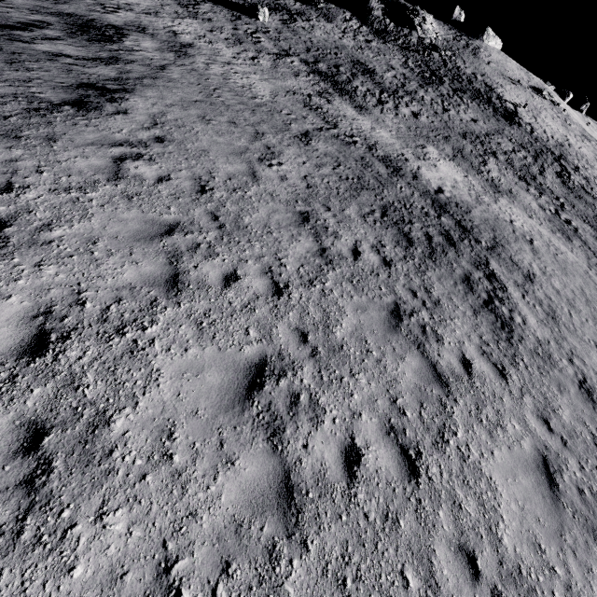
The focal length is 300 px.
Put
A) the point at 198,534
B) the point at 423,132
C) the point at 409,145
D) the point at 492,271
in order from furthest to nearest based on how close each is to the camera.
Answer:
the point at 423,132 > the point at 409,145 > the point at 492,271 > the point at 198,534

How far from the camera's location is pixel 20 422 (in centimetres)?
350

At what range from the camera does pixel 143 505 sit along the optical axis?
3.36 metres

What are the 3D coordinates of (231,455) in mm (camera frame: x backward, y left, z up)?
(-4023, 899, -2119)

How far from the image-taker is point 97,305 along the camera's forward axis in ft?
16.1

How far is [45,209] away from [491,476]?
9764mm

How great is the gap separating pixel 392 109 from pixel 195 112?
18.1 m

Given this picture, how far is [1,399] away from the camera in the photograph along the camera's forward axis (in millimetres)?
3586

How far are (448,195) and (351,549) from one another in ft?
52.4

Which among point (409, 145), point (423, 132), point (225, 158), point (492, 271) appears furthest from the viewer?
point (423, 132)

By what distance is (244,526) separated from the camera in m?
3.54

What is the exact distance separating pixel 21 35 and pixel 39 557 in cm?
1771

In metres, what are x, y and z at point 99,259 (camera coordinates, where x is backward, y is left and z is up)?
(-5.57, 3.71, 0.72)

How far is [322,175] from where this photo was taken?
472 inches

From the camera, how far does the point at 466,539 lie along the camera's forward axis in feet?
14.1

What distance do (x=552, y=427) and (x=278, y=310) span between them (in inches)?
260

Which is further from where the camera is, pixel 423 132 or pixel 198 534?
pixel 423 132

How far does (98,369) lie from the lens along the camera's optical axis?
420 cm

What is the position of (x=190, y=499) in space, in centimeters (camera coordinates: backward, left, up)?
(-354, 128, -238)

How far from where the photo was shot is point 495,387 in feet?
22.5

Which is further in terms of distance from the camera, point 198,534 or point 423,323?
point 423,323

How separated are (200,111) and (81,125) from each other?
502cm

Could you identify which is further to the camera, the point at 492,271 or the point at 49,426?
the point at 492,271
